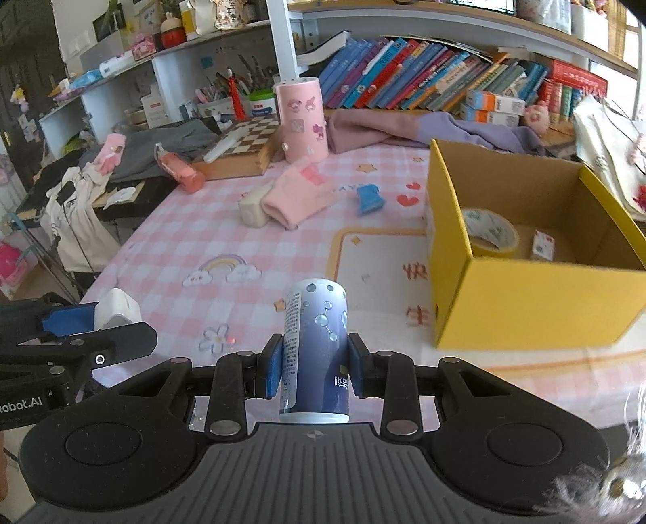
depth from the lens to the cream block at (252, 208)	40.0 centimeters
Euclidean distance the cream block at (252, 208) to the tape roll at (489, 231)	31.5 centimeters
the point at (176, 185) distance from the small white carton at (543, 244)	68.4 centimeters
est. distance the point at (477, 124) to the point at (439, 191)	42.9 centimeters
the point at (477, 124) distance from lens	54.5 centimeters
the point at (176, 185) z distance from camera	59.8 centimeters
